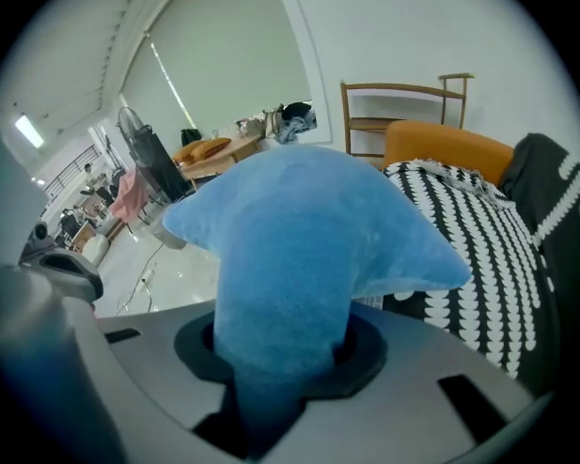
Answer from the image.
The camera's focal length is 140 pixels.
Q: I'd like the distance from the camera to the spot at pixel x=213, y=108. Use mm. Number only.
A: 1193
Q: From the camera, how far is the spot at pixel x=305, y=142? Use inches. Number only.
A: 43.9
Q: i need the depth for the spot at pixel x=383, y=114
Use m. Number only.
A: 0.718
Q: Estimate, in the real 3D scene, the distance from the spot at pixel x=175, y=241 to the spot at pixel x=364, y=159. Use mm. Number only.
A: 1735
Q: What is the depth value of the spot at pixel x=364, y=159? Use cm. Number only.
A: 100.7
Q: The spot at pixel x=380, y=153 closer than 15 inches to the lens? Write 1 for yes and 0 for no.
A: 0
